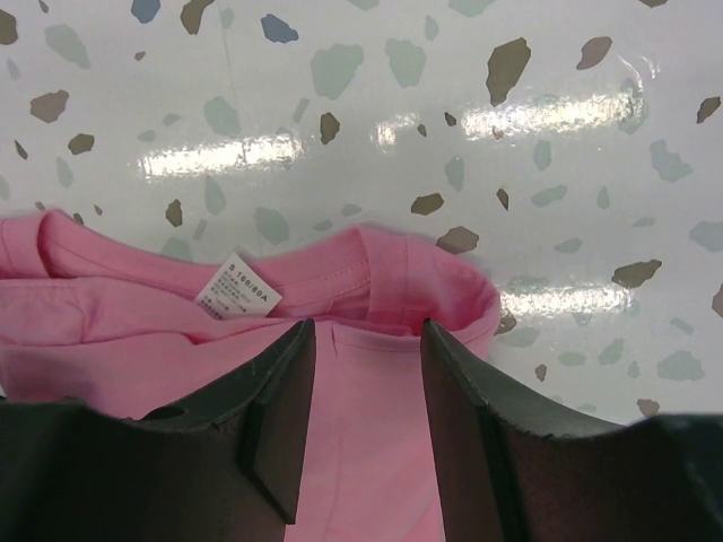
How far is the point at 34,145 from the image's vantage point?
0.667 feet

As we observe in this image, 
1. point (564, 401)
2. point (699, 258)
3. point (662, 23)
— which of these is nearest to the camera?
point (662, 23)

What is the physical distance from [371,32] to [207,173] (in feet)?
0.301

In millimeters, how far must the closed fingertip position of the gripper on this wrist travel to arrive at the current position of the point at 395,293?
42

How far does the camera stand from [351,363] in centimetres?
19.7

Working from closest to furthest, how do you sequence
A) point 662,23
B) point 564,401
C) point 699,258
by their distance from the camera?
point 662,23 < point 699,258 < point 564,401

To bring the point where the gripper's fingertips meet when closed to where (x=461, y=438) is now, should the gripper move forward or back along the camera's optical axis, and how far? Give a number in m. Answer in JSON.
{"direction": "back", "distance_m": 0.065}

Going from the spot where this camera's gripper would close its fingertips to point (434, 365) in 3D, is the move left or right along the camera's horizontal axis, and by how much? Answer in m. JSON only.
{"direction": "right", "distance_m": 0.019}

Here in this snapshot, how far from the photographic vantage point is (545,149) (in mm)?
178

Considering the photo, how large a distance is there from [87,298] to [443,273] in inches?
6.52

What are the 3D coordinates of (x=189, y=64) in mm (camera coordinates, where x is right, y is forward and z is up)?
(-76, 185, 90)

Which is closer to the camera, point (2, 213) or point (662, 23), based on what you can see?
point (662, 23)

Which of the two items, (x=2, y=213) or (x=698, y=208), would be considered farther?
(x=2, y=213)

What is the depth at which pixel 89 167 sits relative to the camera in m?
0.203

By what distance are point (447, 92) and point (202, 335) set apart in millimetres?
154

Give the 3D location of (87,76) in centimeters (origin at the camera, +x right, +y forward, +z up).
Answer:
(-12.4, 19.2, 8.8)

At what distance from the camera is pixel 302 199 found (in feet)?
0.641

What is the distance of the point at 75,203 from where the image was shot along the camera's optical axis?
0.209 meters

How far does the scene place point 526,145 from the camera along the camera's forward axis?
0.178 meters

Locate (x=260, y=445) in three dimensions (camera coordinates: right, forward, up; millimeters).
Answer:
(-19, 77, -29)

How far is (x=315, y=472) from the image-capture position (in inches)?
8.36

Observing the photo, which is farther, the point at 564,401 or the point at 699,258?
the point at 564,401

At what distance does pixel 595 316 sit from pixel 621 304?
1.2 cm

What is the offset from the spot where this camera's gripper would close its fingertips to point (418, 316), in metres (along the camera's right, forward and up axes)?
(0.022, 0.042, 0.001)

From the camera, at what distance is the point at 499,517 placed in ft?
0.215

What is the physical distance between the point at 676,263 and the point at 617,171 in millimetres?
47

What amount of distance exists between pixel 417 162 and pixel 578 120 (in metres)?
0.065
